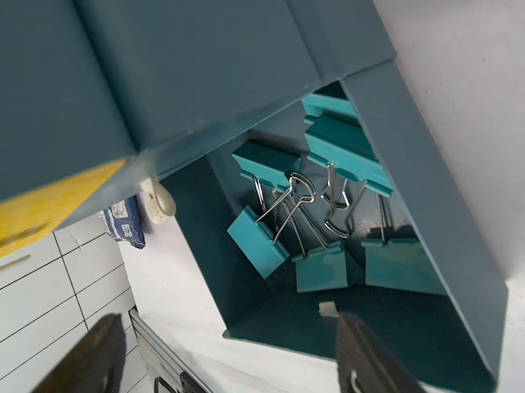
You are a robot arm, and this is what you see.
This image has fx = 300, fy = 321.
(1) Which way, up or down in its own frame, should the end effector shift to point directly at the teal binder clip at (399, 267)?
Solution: down
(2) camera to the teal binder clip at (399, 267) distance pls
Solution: 7.0 inches
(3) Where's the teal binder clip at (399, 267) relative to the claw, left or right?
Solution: right
